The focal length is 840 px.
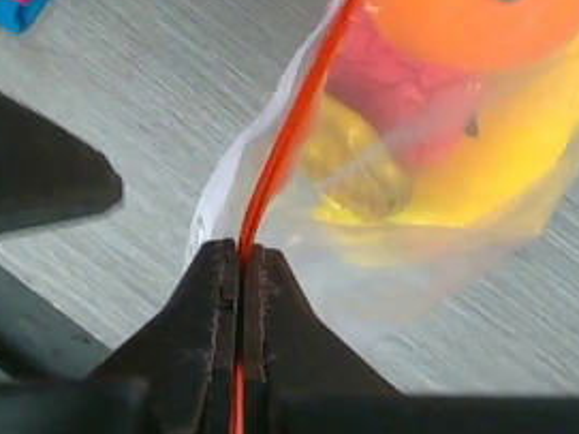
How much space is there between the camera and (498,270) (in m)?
0.386

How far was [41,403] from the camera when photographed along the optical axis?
0.035 m

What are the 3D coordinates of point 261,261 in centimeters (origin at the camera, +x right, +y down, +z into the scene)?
(-0.4, 0.7, 12.8)

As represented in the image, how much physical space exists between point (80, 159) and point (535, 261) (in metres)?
0.275

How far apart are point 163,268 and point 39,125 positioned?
242mm

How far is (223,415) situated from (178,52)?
0.308 meters

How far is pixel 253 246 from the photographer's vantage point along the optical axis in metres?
0.137

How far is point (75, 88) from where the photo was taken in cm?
37.3

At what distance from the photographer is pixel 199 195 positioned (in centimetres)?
38.2

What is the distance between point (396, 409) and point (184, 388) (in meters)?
0.049

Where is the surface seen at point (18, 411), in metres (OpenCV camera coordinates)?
(-0.011, 0.008, 0.034)

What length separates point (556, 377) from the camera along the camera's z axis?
0.397 meters

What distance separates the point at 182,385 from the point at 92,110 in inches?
12.25

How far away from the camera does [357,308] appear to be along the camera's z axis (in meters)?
0.390

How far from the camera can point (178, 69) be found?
37.0cm

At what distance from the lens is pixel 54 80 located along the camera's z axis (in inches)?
14.67

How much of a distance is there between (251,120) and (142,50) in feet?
0.190

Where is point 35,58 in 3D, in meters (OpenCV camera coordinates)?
(-0.115, -0.072, 0.371)
